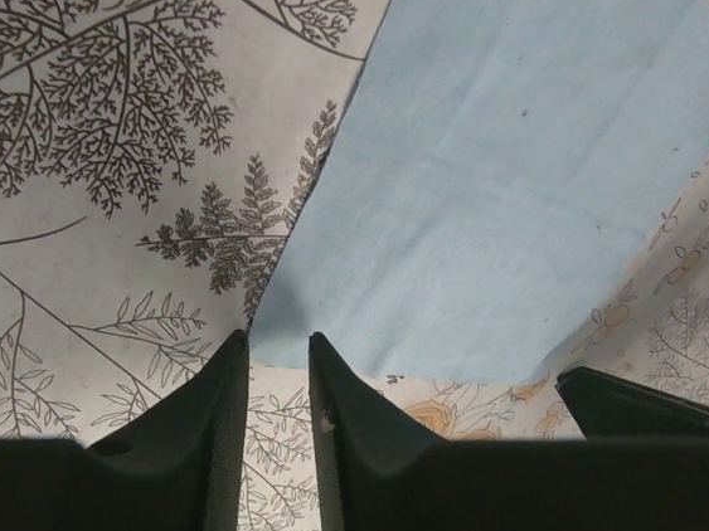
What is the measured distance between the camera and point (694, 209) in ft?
0.705

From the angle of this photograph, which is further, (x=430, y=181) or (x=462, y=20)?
(x=430, y=181)

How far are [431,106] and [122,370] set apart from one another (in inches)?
4.06

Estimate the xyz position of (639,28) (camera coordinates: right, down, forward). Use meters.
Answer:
(0.075, -0.063, 0.155)

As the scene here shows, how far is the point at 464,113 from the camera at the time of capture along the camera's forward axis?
0.142 m

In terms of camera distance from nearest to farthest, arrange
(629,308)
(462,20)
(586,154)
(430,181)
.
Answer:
(462,20) < (430,181) < (586,154) < (629,308)

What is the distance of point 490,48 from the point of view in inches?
5.35

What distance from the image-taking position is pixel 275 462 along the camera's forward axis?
184 mm

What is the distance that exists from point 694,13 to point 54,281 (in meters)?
0.182

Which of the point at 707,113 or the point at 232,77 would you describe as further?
the point at 707,113

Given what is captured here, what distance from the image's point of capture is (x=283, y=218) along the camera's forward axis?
0.439ft

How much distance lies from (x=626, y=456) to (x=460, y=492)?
1.1 centimetres

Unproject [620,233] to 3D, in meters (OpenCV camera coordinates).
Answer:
(0.092, -0.011, 0.201)

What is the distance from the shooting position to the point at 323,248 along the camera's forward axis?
0.473ft

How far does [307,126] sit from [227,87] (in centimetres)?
2.1

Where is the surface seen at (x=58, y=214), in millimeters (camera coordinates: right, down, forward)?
(-62, -11, 107)

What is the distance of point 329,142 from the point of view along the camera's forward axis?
0.129 meters

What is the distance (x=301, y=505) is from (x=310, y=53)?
6.46 inches

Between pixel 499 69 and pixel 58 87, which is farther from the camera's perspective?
pixel 499 69

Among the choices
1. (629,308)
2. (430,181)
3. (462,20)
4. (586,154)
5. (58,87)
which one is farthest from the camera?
(629,308)

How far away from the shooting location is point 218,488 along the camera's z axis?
8.2 cm

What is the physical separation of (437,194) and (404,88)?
0.033 m

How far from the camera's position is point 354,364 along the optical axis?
175mm
